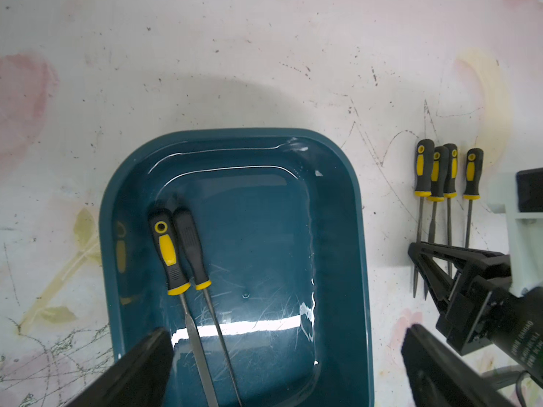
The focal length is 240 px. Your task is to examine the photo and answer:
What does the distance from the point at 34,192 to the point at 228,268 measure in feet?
0.468

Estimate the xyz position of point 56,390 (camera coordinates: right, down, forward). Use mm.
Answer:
(-152, 125, 186)

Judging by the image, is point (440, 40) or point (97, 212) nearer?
point (97, 212)

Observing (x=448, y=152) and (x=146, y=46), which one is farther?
(x=448, y=152)

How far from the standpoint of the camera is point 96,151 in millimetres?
188

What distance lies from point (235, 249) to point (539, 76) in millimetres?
529

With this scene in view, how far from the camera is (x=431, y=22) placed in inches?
11.16

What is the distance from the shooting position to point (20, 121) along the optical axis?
0.175 meters

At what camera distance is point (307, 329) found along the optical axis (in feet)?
0.792

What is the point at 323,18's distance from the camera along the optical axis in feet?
0.786

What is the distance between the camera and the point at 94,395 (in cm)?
6.7

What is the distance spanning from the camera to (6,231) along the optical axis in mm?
175

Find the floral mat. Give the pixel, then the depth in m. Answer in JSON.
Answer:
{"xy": [284, 64], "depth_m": 0.229}

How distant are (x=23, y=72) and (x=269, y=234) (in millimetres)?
203

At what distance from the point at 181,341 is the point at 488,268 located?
0.860 ft

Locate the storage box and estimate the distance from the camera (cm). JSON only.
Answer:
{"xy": [353, 231], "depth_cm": 18.5}

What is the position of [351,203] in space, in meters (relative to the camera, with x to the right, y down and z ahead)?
(0.062, 0.000, 0.184)

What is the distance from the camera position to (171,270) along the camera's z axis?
7.57 inches
